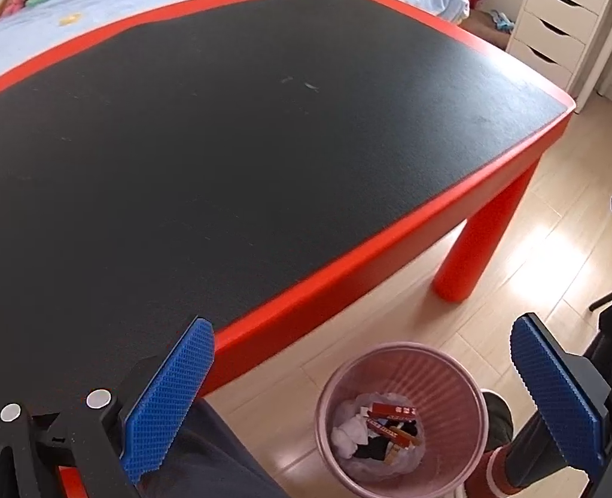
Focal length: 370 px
Tell me which of the spot at 146,254 and the spot at 492,454 sits nearer to the lens. Use a full sentence.
Looking at the spot at 146,254 and the spot at 492,454, what sits nearer the lens is the spot at 146,254.
Work out how far the spot at 146,254 is from the spot at 492,454. Use a full sentence.
The spot at 146,254 and the spot at 492,454 are 0.498 metres apart.
How much distance separates the camera from the spot at 579,161? Use a full sentence.
Measured from the camera, the spot at 579,161 is 0.991 metres away.
